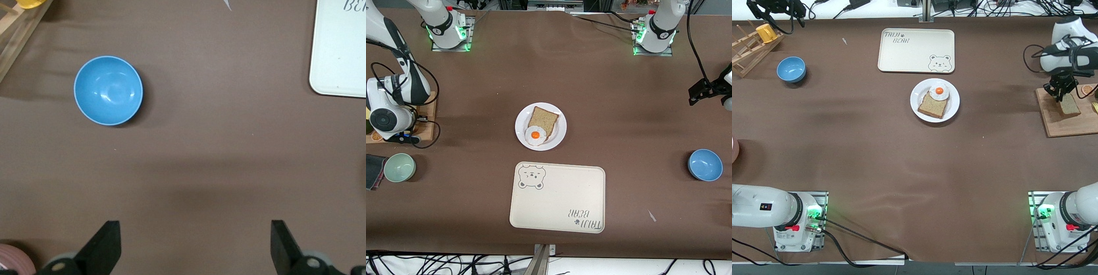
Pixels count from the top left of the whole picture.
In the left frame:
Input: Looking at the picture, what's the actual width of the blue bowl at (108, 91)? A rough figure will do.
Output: approximately 13cm
